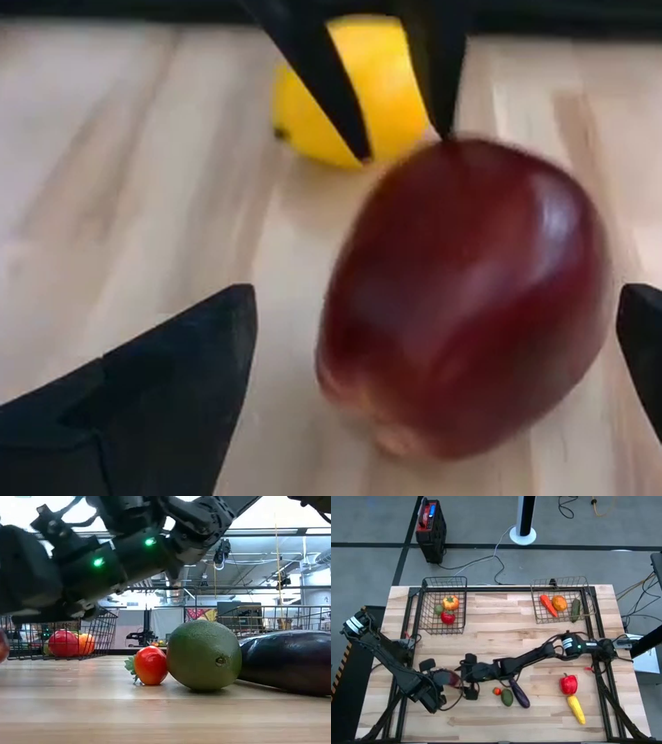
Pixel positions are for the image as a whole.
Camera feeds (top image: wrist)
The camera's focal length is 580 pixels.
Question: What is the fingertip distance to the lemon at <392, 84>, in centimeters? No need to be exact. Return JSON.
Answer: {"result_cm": 12}

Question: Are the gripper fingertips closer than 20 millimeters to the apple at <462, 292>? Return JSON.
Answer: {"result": true}

